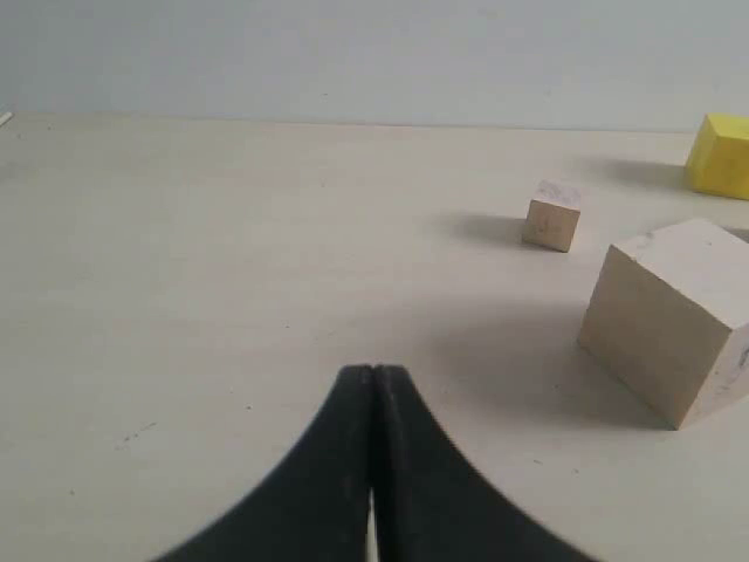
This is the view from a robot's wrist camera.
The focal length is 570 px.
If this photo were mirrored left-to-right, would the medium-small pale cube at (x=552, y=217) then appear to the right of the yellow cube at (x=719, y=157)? Yes
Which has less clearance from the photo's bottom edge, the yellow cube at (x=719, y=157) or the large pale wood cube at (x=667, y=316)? The large pale wood cube
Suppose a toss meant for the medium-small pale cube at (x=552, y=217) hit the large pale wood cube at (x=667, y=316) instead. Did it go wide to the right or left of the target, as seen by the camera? Right
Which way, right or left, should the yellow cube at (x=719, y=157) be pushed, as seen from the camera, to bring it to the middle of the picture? Left
